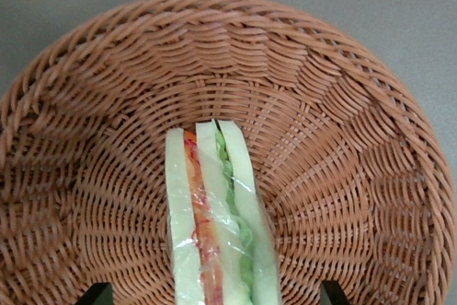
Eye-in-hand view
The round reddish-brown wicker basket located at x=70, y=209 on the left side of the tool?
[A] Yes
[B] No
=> A
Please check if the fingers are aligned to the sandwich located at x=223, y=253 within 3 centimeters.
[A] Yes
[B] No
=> A
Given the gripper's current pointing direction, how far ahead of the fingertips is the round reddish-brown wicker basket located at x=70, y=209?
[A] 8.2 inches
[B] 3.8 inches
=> B
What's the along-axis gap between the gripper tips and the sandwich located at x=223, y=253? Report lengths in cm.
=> 1.0 centimeters
